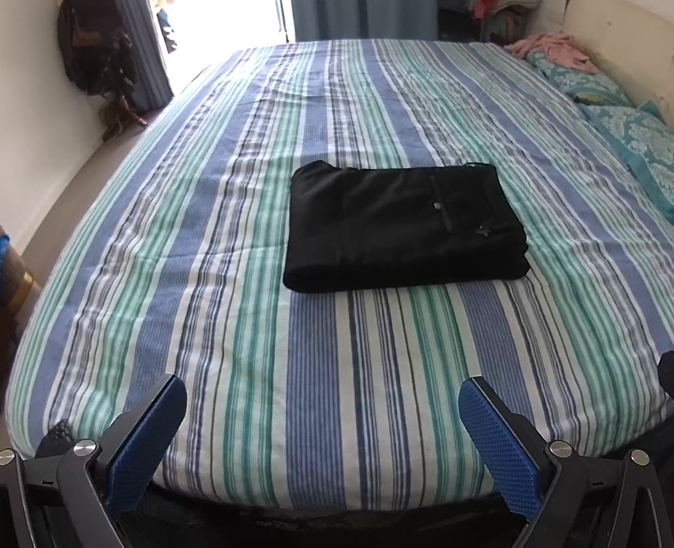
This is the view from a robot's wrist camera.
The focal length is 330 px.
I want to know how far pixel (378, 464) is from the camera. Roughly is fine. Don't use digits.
Twenty-six centimetres
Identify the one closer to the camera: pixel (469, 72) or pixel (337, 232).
Pixel (337, 232)
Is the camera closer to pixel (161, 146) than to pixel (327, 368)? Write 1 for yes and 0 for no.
0
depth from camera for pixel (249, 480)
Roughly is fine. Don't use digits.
Twenty-six centimetres
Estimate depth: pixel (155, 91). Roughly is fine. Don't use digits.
Two hundred five centimetres
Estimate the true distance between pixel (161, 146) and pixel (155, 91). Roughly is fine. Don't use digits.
Two hundred one centimetres
